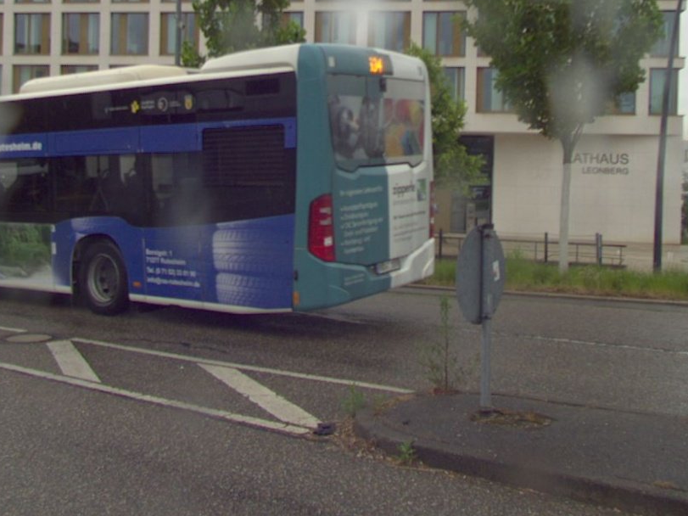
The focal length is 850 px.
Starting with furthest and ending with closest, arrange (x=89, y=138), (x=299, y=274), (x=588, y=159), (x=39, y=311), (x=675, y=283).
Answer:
(x=588, y=159) → (x=675, y=283) → (x=39, y=311) → (x=89, y=138) → (x=299, y=274)

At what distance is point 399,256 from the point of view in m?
8.23

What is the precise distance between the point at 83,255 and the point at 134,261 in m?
0.80

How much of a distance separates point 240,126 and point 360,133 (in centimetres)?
145

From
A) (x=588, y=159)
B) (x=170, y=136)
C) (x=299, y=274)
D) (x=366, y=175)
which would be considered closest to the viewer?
(x=366, y=175)

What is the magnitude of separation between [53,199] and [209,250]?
5.58 m

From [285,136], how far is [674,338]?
4543 millimetres

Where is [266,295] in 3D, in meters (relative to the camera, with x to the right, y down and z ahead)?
(-0.81, 0.38, 8.90)

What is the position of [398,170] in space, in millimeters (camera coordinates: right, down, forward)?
(508, -820, 8114)

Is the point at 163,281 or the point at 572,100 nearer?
the point at 163,281

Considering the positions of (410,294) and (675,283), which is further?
(675,283)

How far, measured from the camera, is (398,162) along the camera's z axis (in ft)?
26.5

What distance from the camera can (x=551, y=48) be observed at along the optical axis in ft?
51.3

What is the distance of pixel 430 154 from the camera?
28.7 feet

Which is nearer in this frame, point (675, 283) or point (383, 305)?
point (383, 305)

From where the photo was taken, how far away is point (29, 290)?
10972mm

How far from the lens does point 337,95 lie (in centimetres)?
818

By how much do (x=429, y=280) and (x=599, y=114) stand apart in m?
8.27

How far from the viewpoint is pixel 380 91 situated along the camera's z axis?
793cm

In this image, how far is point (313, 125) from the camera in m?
8.45

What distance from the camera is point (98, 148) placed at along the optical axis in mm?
9961

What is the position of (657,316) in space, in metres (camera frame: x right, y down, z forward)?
(3.98, 0.70, 11.33)

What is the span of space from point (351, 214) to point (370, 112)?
96 centimetres
